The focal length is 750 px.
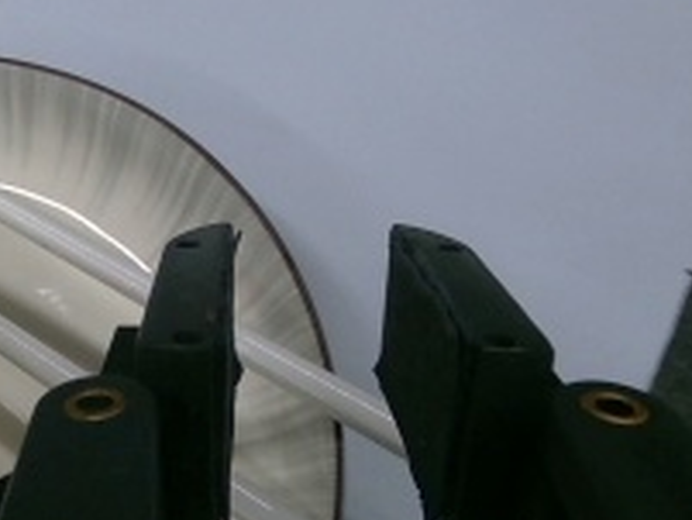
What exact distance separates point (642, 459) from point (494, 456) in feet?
0.057

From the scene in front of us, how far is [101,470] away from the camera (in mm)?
62

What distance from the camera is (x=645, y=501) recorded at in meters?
0.064

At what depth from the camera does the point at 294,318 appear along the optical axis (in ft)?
0.762

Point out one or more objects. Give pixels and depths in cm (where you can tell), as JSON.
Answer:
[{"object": "plate", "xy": [36, 160], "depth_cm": 25.4}, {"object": "chopsticks", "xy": [43, 232]}]

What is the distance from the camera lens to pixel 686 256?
0.290m

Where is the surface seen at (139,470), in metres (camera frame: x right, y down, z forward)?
(-0.018, 0.018, 0.062)

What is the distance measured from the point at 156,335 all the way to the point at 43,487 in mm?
23

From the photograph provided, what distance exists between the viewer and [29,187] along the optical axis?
0.255m

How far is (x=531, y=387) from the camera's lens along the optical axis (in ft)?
0.263

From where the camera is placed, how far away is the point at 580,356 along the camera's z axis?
262 millimetres

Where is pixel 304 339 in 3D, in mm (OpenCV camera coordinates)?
(-13, 24, 230)

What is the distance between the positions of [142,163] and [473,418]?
0.196 meters

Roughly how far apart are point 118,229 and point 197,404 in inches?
7.41

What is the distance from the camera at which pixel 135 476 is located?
2.42 inches
